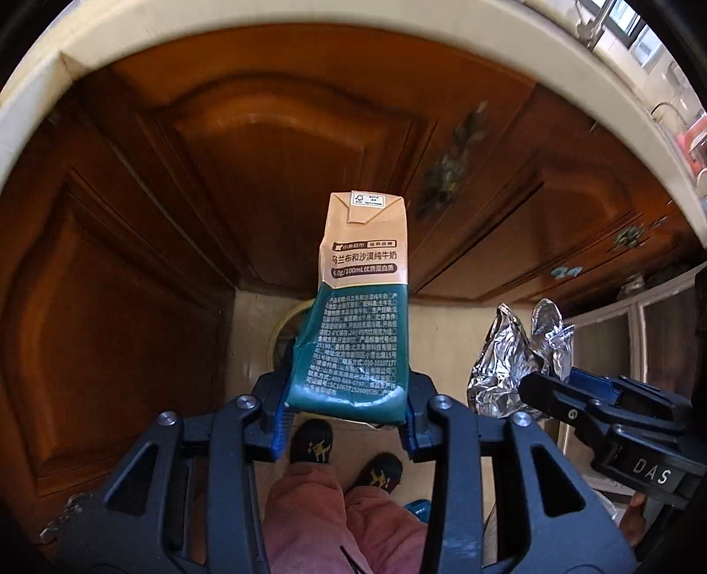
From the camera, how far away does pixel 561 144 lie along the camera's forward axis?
0.513 ft

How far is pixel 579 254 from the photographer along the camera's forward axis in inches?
14.73

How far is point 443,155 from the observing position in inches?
7.81

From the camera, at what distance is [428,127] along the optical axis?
0.173 m

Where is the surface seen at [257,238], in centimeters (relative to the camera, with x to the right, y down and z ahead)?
(-13.9, -6.4, 40.4)

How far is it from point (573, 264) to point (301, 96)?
577 millimetres

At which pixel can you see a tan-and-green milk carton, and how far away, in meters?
[360,304], 0.099 meters

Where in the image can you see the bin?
(283, 326)

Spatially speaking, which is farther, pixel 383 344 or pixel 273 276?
pixel 273 276

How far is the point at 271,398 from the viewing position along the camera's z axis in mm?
80

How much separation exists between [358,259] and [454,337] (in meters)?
0.783

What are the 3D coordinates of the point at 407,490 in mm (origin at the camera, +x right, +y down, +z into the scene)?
(178, 629, 623)

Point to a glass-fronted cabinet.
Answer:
(619, 335)

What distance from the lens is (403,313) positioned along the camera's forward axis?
94 mm

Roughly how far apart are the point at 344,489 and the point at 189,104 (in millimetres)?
884

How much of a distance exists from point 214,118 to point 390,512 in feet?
2.442

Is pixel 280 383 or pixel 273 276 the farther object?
pixel 273 276

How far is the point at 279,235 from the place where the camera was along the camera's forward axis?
0.389 metres

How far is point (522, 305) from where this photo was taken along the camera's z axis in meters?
0.797
